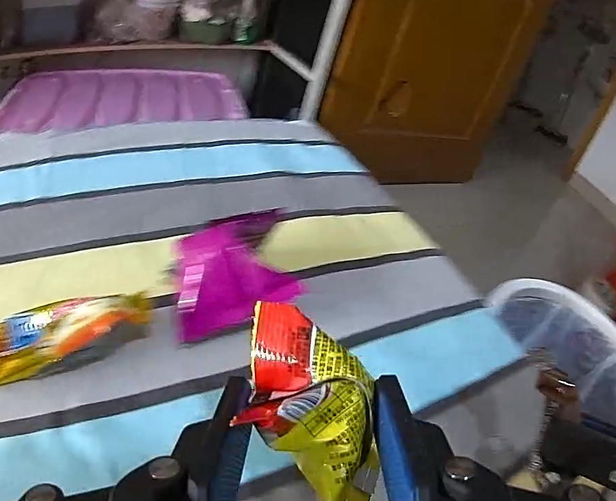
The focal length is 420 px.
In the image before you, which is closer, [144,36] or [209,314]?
[209,314]

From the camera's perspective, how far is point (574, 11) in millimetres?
2420

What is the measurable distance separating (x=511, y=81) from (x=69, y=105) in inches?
56.36

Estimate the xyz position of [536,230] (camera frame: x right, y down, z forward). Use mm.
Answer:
(949, -95, 1571)

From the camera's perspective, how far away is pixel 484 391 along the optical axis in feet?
0.690

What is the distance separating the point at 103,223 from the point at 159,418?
5.19 inches

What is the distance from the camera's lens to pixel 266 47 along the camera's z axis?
106.5cm

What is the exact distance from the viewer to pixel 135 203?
25.6 centimetres

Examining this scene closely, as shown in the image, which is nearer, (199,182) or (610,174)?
(199,182)

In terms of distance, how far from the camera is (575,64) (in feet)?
9.323

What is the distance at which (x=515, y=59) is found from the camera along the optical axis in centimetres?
128.9

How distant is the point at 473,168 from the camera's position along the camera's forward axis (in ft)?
5.366

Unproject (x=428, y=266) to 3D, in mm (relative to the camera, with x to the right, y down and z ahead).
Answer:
(83, 11, 283)

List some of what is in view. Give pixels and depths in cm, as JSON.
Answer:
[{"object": "long gold wrapper", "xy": [15, 346], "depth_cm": 14.6}, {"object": "pink lid", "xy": [111, 103], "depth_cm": 75.4}, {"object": "wooden door", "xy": [453, 34], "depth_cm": 110.3}, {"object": "magenta wrapper", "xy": [227, 284], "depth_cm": 19.5}, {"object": "bin", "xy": [590, 329], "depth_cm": 38.4}]

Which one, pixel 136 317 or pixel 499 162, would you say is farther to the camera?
pixel 499 162

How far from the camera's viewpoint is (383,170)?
54.45 inches

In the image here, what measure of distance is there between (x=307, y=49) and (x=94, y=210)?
0.921 meters

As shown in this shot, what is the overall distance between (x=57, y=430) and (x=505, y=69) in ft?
5.241
